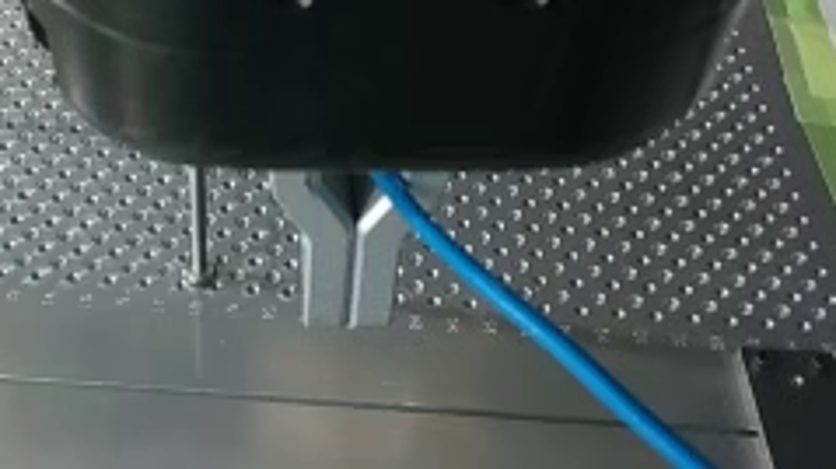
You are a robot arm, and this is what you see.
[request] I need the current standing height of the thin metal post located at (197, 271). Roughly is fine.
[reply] 2 inches.
